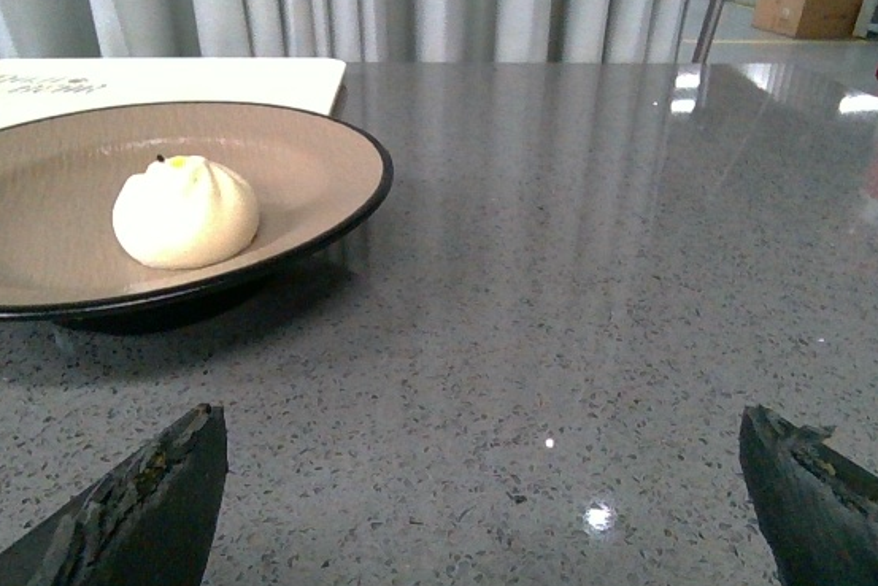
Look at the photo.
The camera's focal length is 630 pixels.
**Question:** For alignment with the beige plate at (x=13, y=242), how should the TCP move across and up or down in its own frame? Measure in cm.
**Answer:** The alignment correction needed for the beige plate at (x=13, y=242) in the tool frame is 19.1 cm to the left and 5.6 cm down.

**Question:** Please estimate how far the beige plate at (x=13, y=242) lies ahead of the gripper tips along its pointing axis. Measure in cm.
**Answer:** Projected onto the approach axis, the distance from the fingertips to the beige plate comes to 17.8 cm.

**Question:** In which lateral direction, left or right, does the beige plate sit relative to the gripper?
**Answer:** Compared with the jaws, the beige plate is off to the left.

